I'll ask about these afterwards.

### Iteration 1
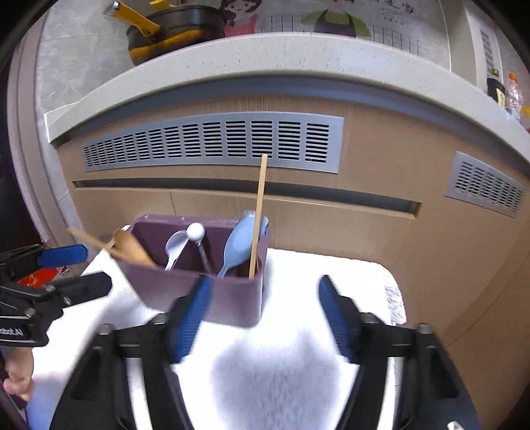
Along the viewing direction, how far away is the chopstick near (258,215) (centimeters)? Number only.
20.9
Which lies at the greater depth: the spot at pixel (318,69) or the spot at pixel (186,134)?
spot at pixel (186,134)
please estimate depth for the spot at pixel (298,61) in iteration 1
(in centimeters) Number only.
17.4

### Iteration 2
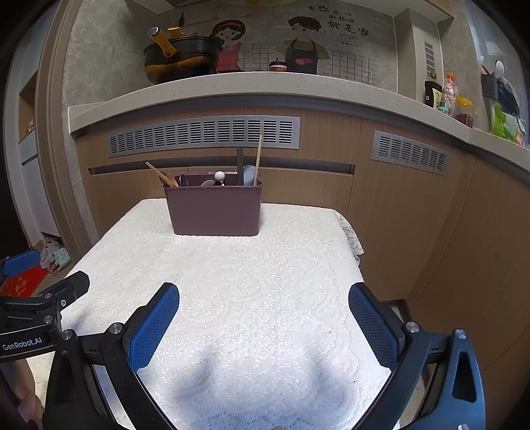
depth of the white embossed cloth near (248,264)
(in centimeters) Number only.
32.9
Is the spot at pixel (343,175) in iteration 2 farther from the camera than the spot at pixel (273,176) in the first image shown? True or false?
True.
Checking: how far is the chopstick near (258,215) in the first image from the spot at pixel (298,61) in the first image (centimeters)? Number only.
18.5
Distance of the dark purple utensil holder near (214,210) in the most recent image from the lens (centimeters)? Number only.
36.5
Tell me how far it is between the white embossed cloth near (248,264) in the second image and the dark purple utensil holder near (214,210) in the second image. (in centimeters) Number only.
11.7
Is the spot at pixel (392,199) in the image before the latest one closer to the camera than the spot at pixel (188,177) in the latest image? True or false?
True.
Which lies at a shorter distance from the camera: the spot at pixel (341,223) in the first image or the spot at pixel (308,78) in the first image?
spot at pixel (308,78) in the first image
